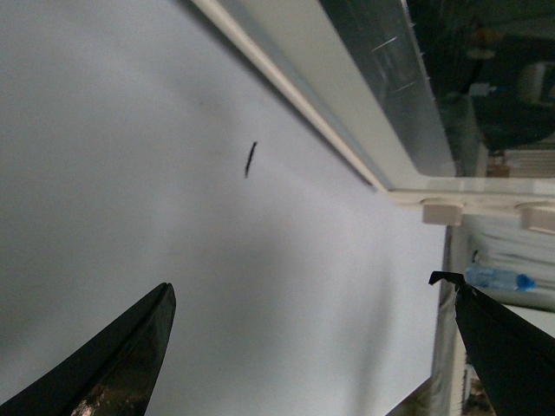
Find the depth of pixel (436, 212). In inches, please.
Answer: around 11.8 in
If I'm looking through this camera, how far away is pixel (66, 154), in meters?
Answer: around 0.113 m
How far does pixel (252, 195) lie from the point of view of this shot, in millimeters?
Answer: around 194 mm
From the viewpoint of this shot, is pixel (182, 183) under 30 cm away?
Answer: yes
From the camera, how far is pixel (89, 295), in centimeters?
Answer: around 12.2 cm
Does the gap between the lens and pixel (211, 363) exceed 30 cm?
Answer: no
